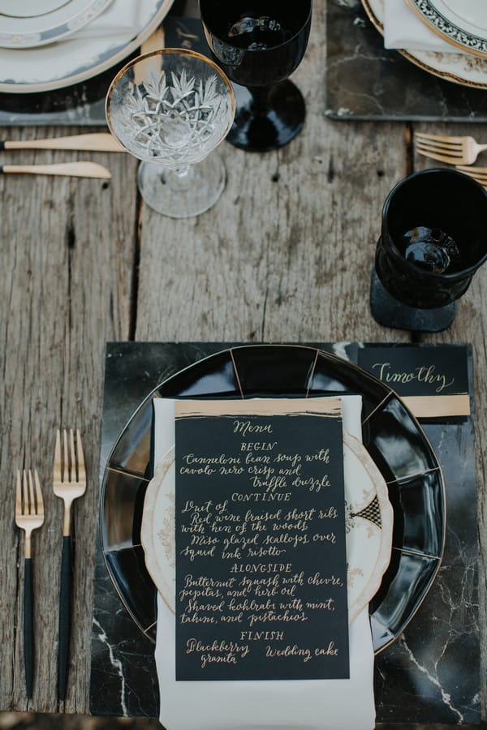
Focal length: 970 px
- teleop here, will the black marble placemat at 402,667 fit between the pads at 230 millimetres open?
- no
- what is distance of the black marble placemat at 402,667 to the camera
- 0.776 metres
